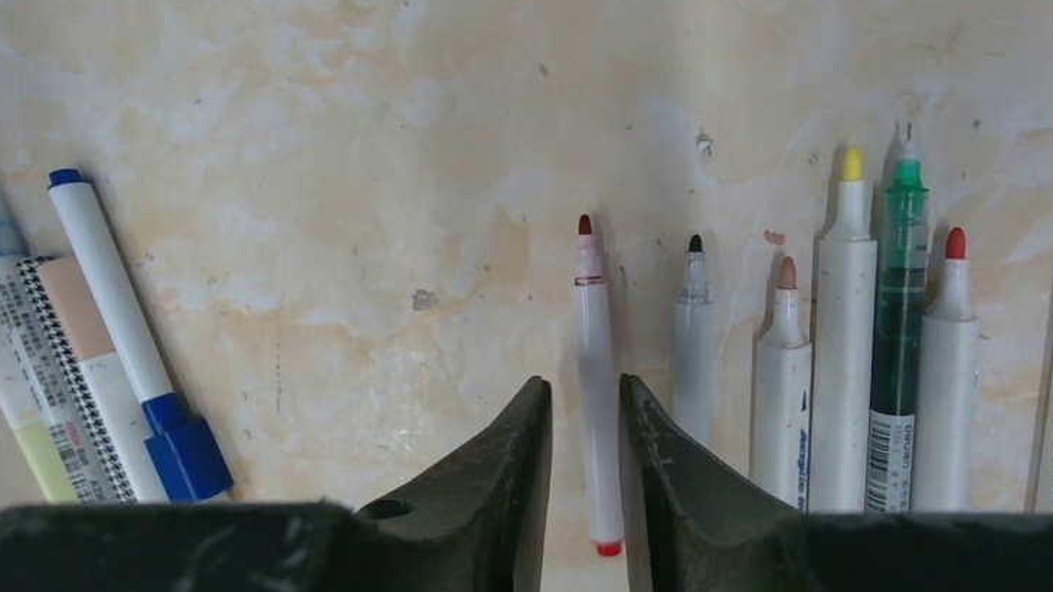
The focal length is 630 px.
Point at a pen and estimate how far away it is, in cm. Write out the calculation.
Location: (595, 360)
Opposite edges: (587, 216), (608, 557)
Apparent size = √((608 - 587)² + (557 - 216)²) = 342 px
True size ≈ 9.1 cm
Distance from the camera = focal length × true size / apparent size = 630 × 9.1 / 342 = 16.8 cm
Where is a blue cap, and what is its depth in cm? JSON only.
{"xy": [192, 468], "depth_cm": 18.1}
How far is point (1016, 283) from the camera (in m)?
0.142
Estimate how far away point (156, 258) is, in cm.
18.4
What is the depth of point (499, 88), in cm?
15.8
